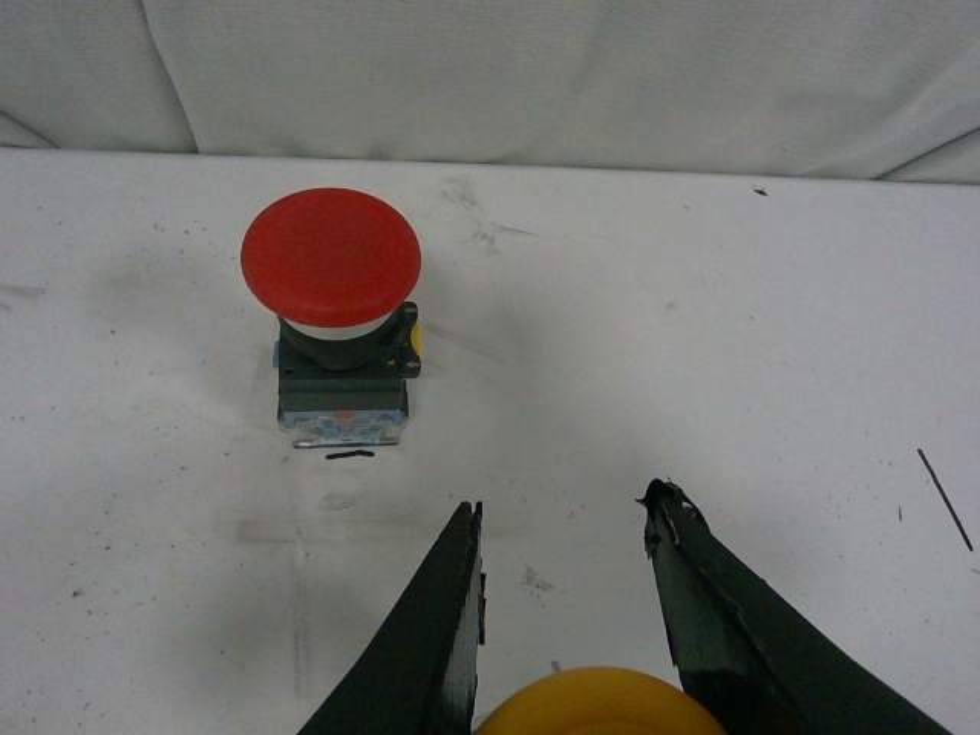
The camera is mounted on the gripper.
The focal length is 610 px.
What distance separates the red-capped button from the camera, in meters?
0.132 m

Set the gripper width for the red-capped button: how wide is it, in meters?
0.037 m

